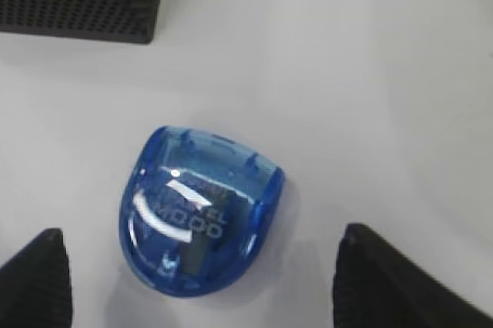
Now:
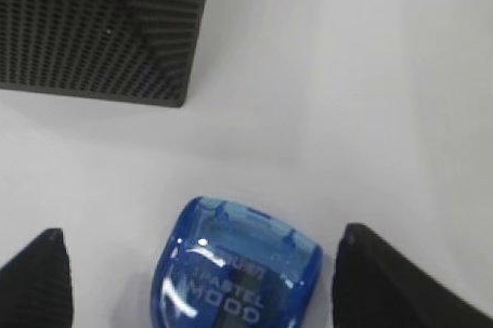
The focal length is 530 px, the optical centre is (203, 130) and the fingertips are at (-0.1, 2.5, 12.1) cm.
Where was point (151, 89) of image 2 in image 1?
[119, 26]
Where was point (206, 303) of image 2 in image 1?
[172, 222]
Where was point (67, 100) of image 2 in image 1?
[36, 38]
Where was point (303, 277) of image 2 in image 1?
[264, 196]
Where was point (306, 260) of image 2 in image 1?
[267, 181]
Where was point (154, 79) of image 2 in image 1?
[121, 14]
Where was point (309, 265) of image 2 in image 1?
[270, 185]
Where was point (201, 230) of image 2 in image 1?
[168, 158]
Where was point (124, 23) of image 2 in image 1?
out of view
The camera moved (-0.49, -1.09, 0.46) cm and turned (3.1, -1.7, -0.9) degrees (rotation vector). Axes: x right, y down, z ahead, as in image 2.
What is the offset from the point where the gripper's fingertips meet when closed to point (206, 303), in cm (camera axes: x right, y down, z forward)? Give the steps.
In image 1: (172, 222)
Lens distortion: small
Corrected for the turn = (172, 222) rotated by (-3.1, 1.7, 0.9) degrees = (186, 251)
Parallax in y = 251 - 303 = -52 px
Pixels from centre = 251 - 130 = 121 px
Depth = (focal length × move down - pixels from centre × move ahead) / parallax = (530 × (-1.09) - 121 × 0.46) / (-52) = (-577.7 - 55.66) / (-52) = -633.36 / (-52) = 12.2 cm
Right of the camera = (x - centre x) × depth / focal length = (206 - 203) × 12.2 / 530 = 0.1 cm
Down from the camera = (y - centre y) × depth / focal length = (303 - 130) × 12.2 / 530 = 4.0 cm
Offset = (right, down, depth) - fingertips = (0.1, 4.0, 12.2) - (-0.1, 2.5, 12.1) = (0.2, 1.5, 0.1) cm
Between the fingers? maybe
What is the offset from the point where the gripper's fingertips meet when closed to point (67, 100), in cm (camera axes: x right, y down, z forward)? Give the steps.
In image 1: (36, 38)
Lens distortion: small
Corrected for the turn = (36, 38) rotated by (-3.1, 1.7, 0.9) degrees = (56, 66)
Parallax in y = 66 - 100 = -34 px
Pixels from centre = 66 - 130 = -64 px
Depth = (focal length × move down - pixels from centre × move ahead) / parallax = (530 × (-1.09) - (-64) × 0.46) / (-34) = (-577.7 - (-29.44)) / (-34) = -548.26 / (-34) = 16.1 cm
Right of the camera = (x - centre x) × depth / focal length = (67 - 203) × 16.1 / 530 = -4.1 cm
Down from the camera = (y - centre y) × depth / focal length = (100 - 130) × 16.1 / 530 = -0.9 cm
Offset = (right, down, depth) - fingertips = (-4.1, -0.9, 16.1) - (-0.1, 2.5, 12.1) = (-4.0, -3.4, 4.0) cm
Between the fingers? no
